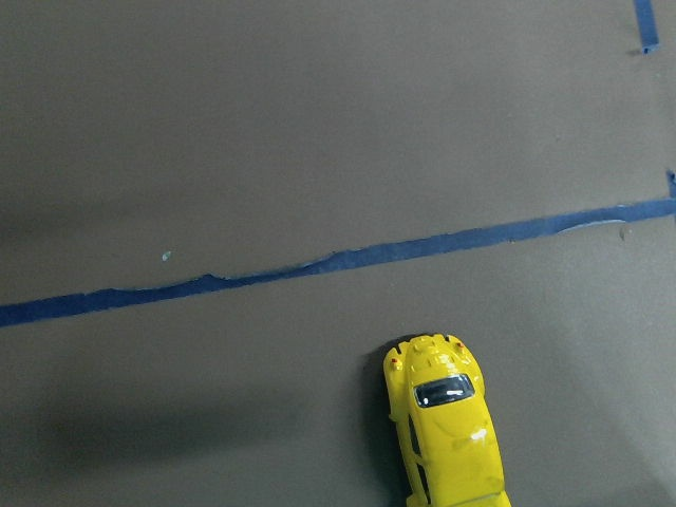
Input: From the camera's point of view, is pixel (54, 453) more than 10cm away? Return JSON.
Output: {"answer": true}
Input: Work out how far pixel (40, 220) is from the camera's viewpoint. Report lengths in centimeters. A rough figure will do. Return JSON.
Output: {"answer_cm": 23}
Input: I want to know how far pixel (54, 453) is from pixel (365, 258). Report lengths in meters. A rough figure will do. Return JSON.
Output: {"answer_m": 0.18}
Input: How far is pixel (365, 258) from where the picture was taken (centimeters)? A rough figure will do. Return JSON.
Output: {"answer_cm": 25}
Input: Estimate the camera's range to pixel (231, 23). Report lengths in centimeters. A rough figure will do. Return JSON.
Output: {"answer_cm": 24}
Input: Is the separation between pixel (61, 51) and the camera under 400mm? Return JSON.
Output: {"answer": true}
